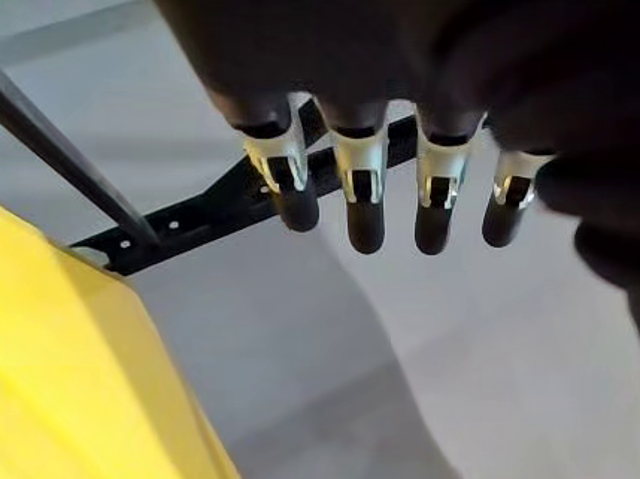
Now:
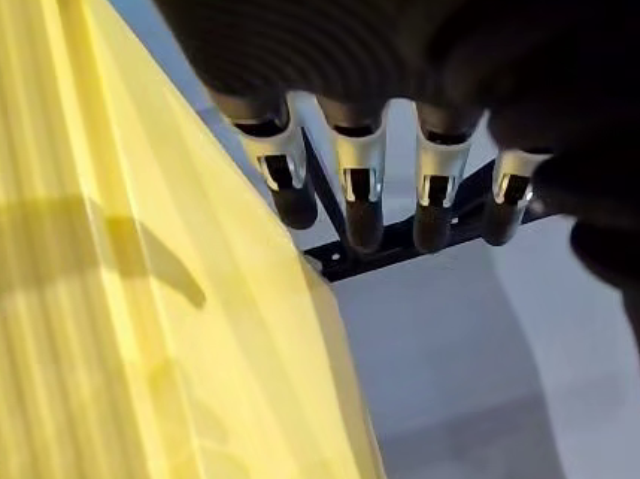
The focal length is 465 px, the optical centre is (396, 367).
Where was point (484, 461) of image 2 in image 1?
[351, 436]
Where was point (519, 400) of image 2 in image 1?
[377, 370]
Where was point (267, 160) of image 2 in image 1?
on the gripper
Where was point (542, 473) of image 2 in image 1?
[408, 434]
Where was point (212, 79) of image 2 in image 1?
on the gripper
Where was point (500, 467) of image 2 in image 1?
[368, 438]
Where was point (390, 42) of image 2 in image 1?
on the gripper
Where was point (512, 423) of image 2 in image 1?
[372, 392]
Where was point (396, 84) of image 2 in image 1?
on the gripper
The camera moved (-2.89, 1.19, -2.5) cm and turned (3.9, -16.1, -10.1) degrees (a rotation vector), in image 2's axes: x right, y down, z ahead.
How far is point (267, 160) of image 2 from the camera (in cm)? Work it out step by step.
Match in image 1: it moves with the camera, so can't triangulate
Estimated depth ≈ 12.7 cm
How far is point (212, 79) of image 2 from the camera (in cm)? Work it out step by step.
Match in image 1: it moves with the camera, so can't triangulate
Estimated depth ≈ 7.6 cm
